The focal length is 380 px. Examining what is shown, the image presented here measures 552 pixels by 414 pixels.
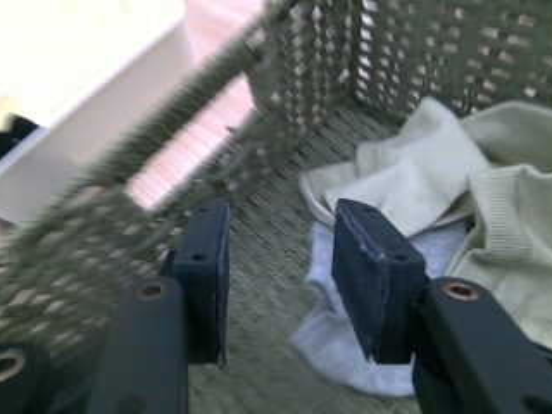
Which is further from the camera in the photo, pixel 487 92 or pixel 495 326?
pixel 487 92

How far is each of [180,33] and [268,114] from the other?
0.099 m

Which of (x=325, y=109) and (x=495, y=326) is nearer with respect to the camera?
(x=495, y=326)

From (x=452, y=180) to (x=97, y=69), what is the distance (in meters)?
0.313

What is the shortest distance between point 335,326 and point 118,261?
0.115 meters

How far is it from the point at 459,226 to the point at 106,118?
0.724 feet

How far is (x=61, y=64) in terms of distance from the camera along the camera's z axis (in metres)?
0.306

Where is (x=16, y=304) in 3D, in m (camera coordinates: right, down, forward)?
(-0.108, 0.041, 0.147)

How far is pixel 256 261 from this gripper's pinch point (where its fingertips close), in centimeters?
12.1

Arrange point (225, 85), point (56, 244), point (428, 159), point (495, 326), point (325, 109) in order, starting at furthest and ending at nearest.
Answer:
1. point (325, 109)
2. point (428, 159)
3. point (225, 85)
4. point (56, 244)
5. point (495, 326)

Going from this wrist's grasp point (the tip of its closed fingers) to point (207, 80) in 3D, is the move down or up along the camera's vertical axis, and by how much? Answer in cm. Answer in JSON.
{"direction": "up", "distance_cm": 6.3}

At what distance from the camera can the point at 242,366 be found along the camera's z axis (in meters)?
0.204

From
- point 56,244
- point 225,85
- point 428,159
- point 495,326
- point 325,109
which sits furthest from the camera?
point 325,109

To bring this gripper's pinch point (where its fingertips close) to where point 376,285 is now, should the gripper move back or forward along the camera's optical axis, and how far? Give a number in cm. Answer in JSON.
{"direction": "back", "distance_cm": 3.5}

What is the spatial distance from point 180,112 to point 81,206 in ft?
0.183

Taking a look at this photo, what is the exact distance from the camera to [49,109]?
0.320 metres

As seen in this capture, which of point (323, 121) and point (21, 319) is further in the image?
point (323, 121)

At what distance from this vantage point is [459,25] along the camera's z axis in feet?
0.625

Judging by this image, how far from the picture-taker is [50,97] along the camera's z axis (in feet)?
1.032

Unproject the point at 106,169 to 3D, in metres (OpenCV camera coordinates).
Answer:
(-0.068, -0.015, 0.144)

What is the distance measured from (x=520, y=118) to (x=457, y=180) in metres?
0.044

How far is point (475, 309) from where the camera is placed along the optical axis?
0.066m

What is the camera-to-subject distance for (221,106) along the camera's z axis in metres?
0.300

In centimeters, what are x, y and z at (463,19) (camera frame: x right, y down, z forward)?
(9.0, -9.1, 18.7)

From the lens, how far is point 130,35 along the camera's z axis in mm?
340

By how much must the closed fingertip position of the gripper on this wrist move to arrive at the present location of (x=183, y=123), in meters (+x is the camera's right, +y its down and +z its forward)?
(-0.041, -0.045, 0.048)

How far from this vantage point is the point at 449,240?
188 mm
